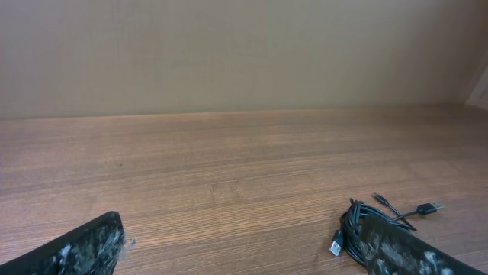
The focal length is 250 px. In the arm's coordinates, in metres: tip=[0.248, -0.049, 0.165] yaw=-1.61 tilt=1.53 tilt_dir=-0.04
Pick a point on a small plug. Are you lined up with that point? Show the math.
Small plug: at (338, 240)
Where the gripper would land, going straight down: below the image
Error right in the image ~ 0.130 m
Error up in the image ~ 0.145 m
Image right, in the arm's axes = (cos(yaw), sin(yaw)) = (cos(-1.61), sin(-1.61)) = (-0.039, -0.999)
Image up, in the arm's axes = (-sin(yaw), cos(yaw)) = (0.999, -0.039)
Move = error right * image right + error up * image up = 0.130 * (-0.039, -0.999) + 0.145 * (0.999, -0.039) = (0.140, -0.136) m
Goal = tip + move = (0.248, -0.049) + (0.140, -0.136) = (0.388, -0.185) m
Length of the move = sqrt(0.140**2 + (-0.136)**2) = 0.195 m
Lined up (within 0.02 m)? 0.195 >= 0.02, so no
